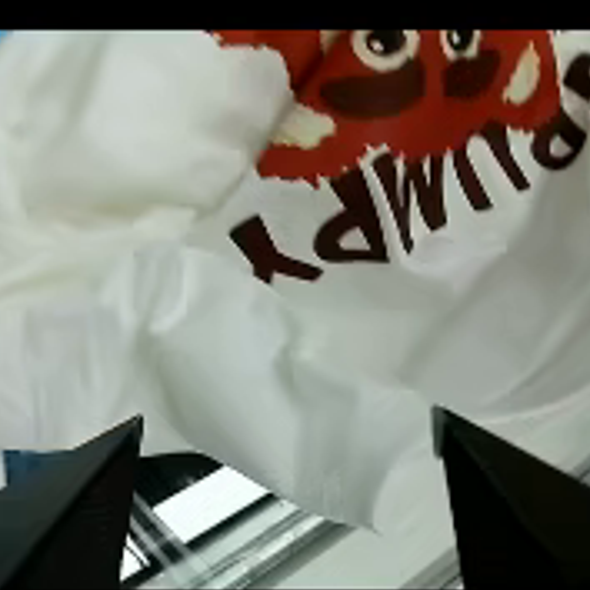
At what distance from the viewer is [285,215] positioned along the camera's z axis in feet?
1.457

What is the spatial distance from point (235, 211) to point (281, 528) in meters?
0.197

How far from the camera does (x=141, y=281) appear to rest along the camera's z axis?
15.20 inches

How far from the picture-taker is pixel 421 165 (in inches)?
18.47

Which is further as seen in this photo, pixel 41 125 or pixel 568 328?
pixel 568 328

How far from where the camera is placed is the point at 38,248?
36.1cm

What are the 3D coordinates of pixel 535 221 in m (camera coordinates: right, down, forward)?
(0.158, -0.048, 0.534)

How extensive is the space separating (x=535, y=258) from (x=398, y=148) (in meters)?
0.145

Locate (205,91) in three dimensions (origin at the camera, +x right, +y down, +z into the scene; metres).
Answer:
(-0.045, -0.101, 0.400)

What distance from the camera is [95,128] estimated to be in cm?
37.1

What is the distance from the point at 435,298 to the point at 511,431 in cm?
13.1

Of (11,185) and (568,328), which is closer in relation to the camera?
(11,185)

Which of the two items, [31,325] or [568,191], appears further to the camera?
[568,191]

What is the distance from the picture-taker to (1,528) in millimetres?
80

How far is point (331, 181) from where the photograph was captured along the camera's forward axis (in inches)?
17.67

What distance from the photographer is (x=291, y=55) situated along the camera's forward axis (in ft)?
1.390

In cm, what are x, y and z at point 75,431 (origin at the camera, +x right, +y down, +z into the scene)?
(-10.4, 6.5, 37.3)

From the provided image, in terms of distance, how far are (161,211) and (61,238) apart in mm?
54

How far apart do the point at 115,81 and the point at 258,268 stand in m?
0.124

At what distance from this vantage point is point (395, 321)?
0.493 metres
